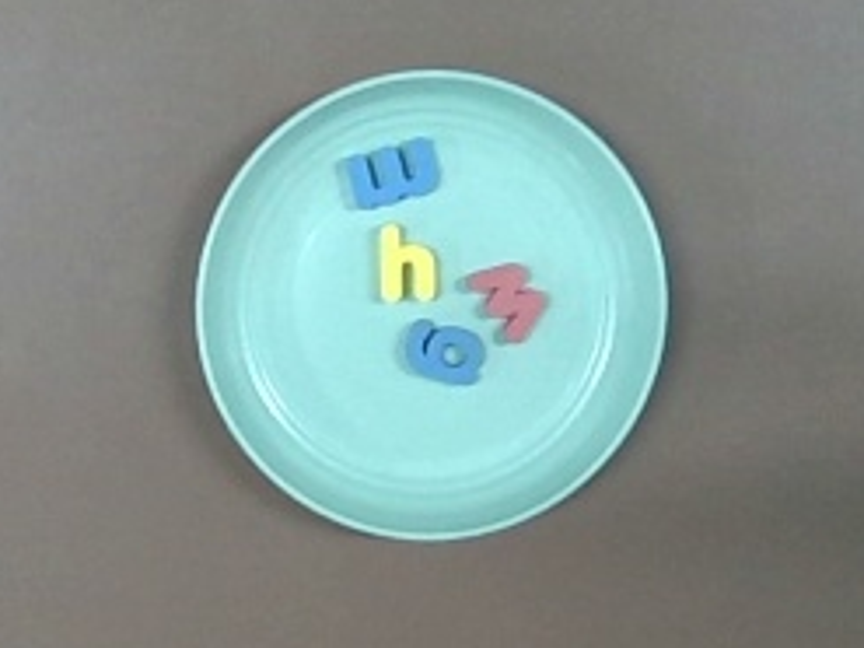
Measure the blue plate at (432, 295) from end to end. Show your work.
True size: about 19.9 cm
Endpoints: (197, 304), (666, 304)
Size in pixels = 666 - 197 = 469 px
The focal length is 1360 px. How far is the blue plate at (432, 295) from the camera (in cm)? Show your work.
Depth = focal length * true size / size in pixels = 1360 * 19.9 / 469 = 57.7 cm
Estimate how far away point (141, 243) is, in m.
0.604
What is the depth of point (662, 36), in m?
0.582
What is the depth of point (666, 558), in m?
0.612
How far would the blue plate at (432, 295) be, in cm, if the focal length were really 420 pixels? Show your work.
Depth = focal length * true size / size in pixels = 420 * 19.9 / 469 = 17.8 cm
